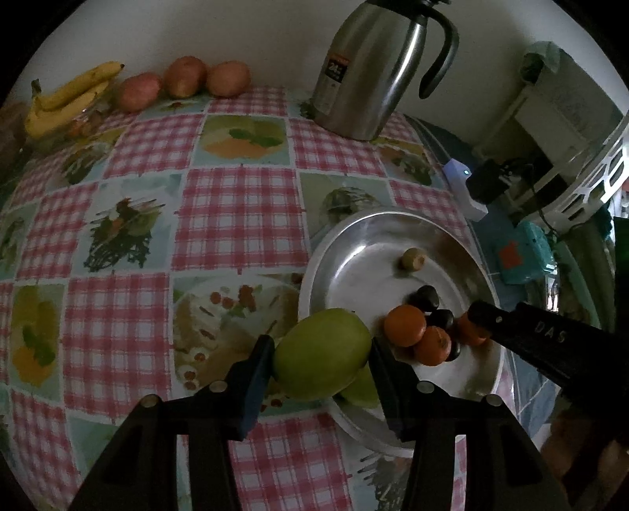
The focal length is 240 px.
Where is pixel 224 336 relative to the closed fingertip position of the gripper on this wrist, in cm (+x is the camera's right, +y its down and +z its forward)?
(-7.2, 1.2, 4.1)

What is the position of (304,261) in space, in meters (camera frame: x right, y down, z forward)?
(-0.013, -0.012, 0.215)

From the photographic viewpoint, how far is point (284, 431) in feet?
0.51

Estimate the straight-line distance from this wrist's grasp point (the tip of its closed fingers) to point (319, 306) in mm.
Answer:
56

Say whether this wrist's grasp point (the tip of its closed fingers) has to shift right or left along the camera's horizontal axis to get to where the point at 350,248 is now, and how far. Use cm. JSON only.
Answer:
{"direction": "right", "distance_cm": 3.0}

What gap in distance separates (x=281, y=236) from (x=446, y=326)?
0.590ft

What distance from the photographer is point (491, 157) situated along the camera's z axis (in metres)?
0.48

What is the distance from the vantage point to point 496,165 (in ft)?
0.84

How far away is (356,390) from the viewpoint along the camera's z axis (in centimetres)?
15.4

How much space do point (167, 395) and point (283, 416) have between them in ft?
0.30

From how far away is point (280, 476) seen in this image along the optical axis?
0.14m

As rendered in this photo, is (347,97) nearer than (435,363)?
No

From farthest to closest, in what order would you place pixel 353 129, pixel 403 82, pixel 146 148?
pixel 353 129
pixel 403 82
pixel 146 148

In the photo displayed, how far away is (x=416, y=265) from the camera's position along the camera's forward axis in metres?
0.23

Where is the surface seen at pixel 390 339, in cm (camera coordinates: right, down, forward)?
(6.0, 5.3, 19.0)

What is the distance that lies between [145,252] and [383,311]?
0.23m

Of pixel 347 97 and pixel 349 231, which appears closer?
pixel 349 231

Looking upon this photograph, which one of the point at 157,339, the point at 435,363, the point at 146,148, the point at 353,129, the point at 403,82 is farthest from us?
the point at 353,129

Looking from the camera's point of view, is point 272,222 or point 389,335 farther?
point 272,222

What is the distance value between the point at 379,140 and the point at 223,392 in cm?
39.9

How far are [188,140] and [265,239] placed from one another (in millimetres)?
178

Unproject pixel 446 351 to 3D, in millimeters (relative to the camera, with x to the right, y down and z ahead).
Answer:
(111, 65, 182)

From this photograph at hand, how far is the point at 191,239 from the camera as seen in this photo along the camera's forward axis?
193 millimetres

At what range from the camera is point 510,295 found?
29.1cm

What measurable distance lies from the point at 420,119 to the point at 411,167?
25.2cm

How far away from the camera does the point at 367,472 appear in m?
0.15

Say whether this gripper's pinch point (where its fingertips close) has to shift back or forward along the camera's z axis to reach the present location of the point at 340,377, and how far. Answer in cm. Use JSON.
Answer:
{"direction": "back", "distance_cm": 3.0}
